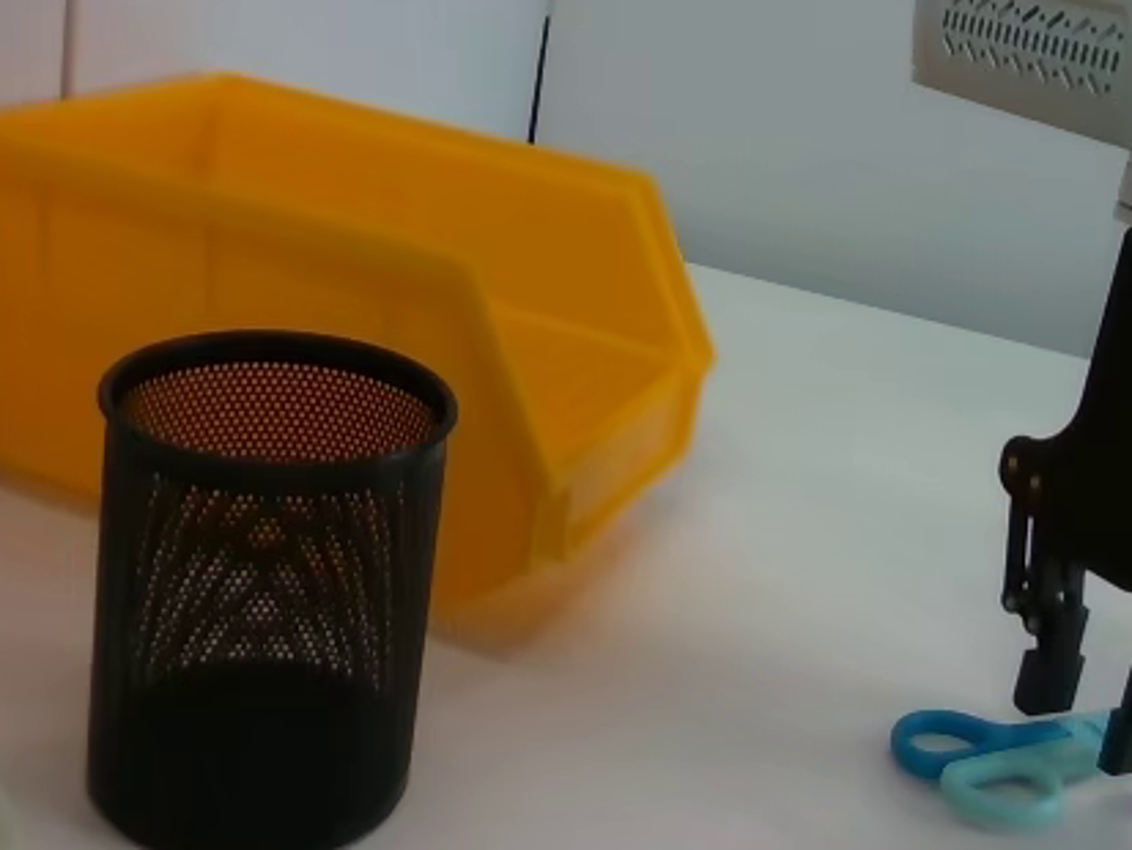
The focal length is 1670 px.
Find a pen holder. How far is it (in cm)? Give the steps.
Position in the image: (264, 582)
Endpoints: (96, 594), (428, 604)
Size in pixels = √((428 - 96)² + (604 - 594)²) = 332 px
True size ≈ 7.6 cm
Depth = focal length · true size / size in pixels = 1670 · 7.6 / 332 = 38.2 cm
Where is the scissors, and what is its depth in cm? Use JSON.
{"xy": [1010, 752], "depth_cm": 47.1}
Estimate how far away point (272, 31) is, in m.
0.687
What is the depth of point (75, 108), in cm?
56.0
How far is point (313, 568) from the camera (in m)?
0.373
